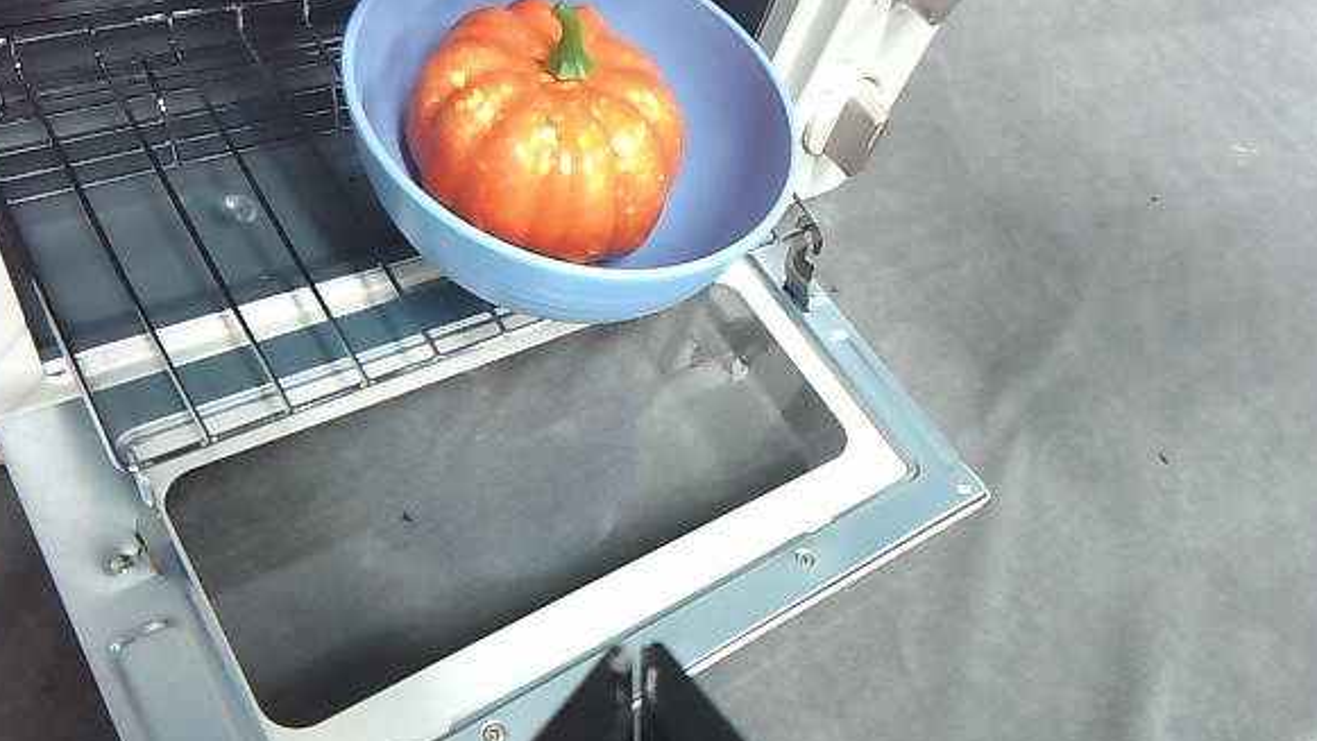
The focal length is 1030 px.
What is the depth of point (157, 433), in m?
0.313
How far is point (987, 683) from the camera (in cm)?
39.4
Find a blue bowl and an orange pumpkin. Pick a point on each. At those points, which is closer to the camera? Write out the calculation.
Blue bowl: at (740, 132), depth ≈ 34.9 cm
Orange pumpkin: at (547, 128), depth ≈ 29.9 cm
Comparison: 29.9 < 34.9
Answer: orange pumpkin
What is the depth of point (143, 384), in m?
0.322
